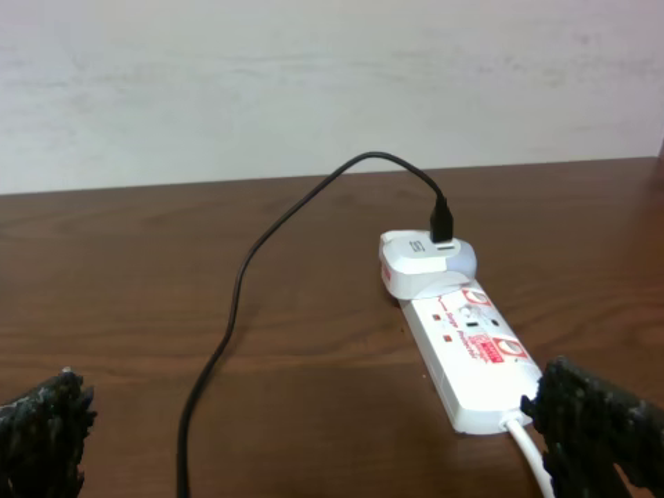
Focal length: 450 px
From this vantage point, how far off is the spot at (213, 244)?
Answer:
47.0 cm
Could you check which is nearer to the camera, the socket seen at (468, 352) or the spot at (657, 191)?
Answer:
The socket seen at (468, 352)
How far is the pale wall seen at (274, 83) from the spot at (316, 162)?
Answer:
11.9 cm
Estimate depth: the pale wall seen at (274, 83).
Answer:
55.6 cm
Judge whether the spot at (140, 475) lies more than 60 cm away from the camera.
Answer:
No
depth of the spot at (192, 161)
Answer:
59.2 cm
